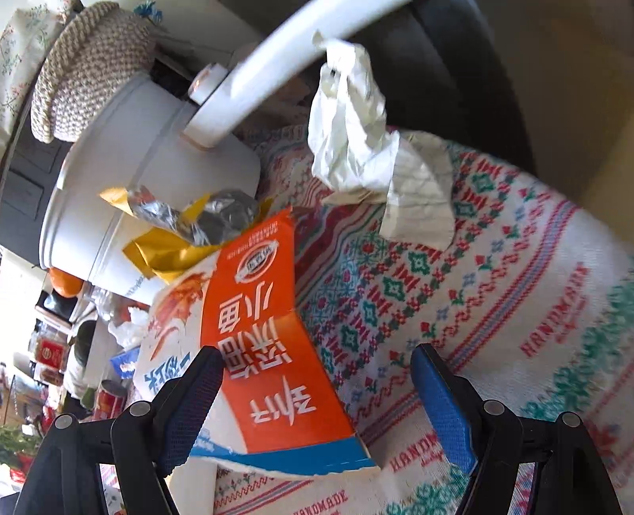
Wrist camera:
Say which is nearer to the lens: the spot at pixel (x=371, y=406) or the spot at pixel (x=185, y=157).
the spot at pixel (x=371, y=406)

Find the real distance, not the image one, between the spot at pixel (x=185, y=157) and the spot at pixel (x=125, y=359).
approximately 17.8cm

What's the range from the camera to the spot at pixel (x=204, y=457)?
approximately 12.8cm

What distance is the spot at pixel (x=371, y=155) from the camera at?
approximately 12.2cm

In three-dimensional space, how far apart are the spot at pixel (x=462, y=99) and the spot at pixel (x=371, y=406)?
approximately 27.0cm

Say the depth of the spot at pixel (x=188, y=163).
approximately 21.4cm

Let me know the depth of the spot at pixel (x=462, y=99).
approximately 22.4cm

How far is the spot at pixel (x=125, y=359) from me, looking through this camera?
approximately 20.3cm

